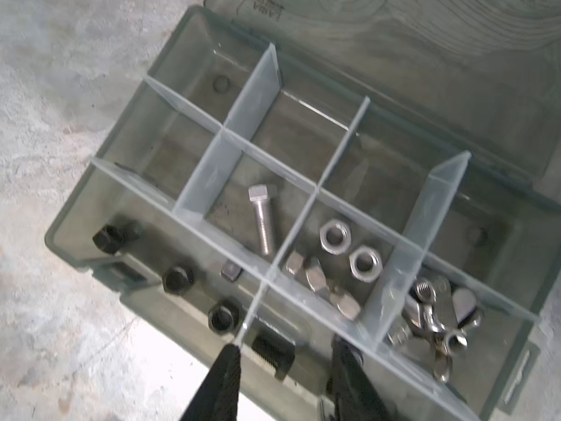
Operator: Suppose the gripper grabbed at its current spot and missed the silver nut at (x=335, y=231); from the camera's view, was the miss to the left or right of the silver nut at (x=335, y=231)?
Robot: Left
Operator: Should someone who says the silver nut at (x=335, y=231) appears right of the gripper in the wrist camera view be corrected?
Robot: No
